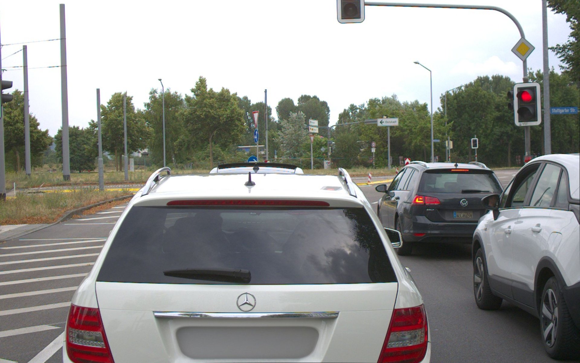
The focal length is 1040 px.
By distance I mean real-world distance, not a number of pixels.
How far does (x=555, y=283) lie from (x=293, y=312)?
4.39 meters

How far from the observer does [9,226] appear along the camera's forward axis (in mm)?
21388

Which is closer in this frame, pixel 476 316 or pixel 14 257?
pixel 476 316

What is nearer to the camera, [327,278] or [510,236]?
[327,278]

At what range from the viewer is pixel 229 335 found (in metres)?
4.31

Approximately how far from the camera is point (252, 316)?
4213 mm

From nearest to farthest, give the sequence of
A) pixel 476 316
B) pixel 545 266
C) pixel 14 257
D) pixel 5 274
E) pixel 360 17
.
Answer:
pixel 545 266
pixel 476 316
pixel 5 274
pixel 14 257
pixel 360 17

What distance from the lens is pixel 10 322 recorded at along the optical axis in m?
9.68

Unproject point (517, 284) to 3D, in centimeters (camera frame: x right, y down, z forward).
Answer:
(203, 94, 915)

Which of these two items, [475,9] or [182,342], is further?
[475,9]

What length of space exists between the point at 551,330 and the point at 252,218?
13.7 ft

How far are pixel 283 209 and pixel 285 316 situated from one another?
0.55 meters

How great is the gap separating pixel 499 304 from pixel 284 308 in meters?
6.35

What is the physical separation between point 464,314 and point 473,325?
0.60 metres

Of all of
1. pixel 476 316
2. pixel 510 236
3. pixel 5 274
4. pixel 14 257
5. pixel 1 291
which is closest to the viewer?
pixel 510 236

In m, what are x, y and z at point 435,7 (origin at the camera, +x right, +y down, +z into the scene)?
(3.44, -3.95, 24.21)

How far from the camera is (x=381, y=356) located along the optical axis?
435 centimetres

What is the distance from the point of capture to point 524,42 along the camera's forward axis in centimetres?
2386

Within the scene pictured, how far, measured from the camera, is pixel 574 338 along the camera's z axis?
753cm

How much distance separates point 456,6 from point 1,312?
641 inches

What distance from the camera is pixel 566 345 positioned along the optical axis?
7.64m

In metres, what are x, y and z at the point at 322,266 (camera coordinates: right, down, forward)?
(0.15, 0.38, 4.47)

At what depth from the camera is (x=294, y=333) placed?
4.31 m
